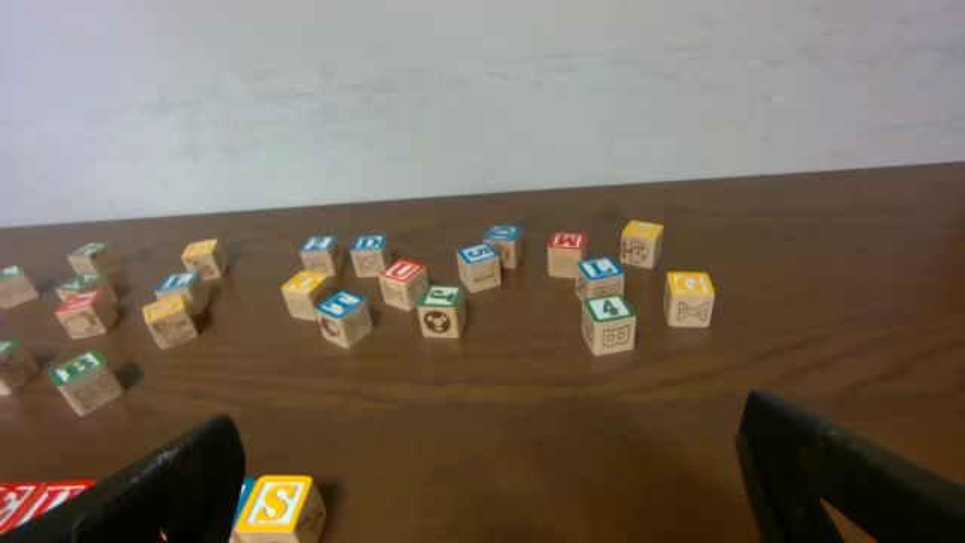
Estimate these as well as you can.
Question: What's the as-the-crow-flies distance from the light-wood cube located at 688,294 to the yellow-faced cube located at 169,322?
Answer: 410 millimeters

Question: Depth of the yellow-faced cube located at 169,322 from the viewer?
Answer: It's about 400 millimeters away.

Question: Can you tell whether the light-wood cube located at 688,294 is broader than 60 millimeters?
Answer: no

Question: depth from camera for the light-wood cube located at 688,294
Answer: Roughly 357 millimeters.

